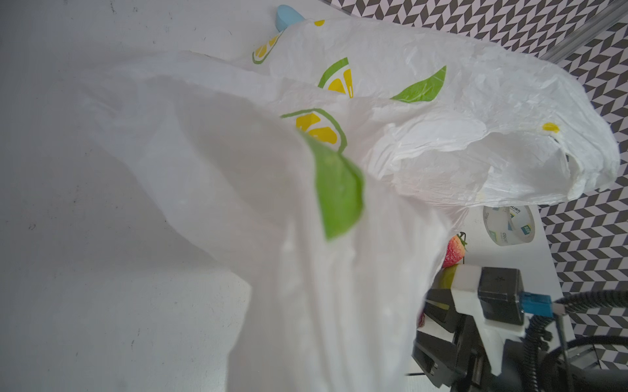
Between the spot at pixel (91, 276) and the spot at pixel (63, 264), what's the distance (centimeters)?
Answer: 2.4
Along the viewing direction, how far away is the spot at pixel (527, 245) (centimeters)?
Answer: 56.7
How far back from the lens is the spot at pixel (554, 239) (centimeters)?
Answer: 64.1
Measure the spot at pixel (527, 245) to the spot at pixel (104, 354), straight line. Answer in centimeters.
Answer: 81.3
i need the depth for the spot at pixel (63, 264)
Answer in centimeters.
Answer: 20.3
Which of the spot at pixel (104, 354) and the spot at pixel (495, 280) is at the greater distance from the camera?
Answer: spot at pixel (104, 354)
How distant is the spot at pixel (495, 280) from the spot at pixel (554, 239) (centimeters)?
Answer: 71.6
